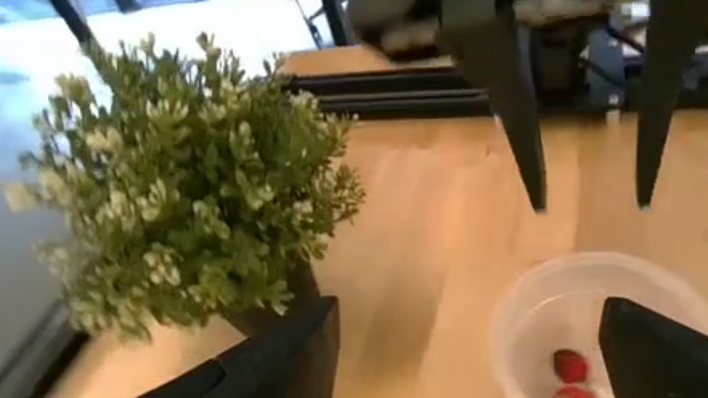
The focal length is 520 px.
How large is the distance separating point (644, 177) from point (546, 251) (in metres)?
0.20

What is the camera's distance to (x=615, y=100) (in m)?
0.46

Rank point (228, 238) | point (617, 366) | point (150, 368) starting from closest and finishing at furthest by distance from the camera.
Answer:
point (617, 366)
point (228, 238)
point (150, 368)

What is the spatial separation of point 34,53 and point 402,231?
4210mm

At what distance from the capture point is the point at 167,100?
263 millimetres

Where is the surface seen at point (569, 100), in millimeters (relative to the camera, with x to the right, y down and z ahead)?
(205, -94, 480)

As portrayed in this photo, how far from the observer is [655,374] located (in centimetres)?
7.7

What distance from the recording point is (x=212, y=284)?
26.2cm

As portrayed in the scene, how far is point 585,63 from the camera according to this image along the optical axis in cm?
48.4

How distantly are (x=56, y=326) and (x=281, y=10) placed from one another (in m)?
2.99

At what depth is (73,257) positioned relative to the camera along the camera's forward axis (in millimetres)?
295

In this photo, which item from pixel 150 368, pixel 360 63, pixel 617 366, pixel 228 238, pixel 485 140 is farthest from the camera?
pixel 360 63

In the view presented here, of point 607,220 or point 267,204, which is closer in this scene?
point 267,204

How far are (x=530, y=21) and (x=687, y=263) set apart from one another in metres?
0.24

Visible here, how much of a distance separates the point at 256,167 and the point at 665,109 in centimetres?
18.9

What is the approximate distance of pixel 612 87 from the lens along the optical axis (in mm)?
468

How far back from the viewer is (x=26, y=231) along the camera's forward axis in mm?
2268

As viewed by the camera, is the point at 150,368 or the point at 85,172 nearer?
the point at 85,172

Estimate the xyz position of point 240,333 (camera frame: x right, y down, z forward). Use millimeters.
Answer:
(-88, 106, 416)

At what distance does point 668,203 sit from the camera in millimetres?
383

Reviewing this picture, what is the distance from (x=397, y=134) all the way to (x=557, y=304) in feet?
1.01

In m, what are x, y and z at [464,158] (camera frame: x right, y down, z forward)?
(0.108, -0.039, 0.495)

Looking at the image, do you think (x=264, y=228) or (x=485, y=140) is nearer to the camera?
(x=264, y=228)
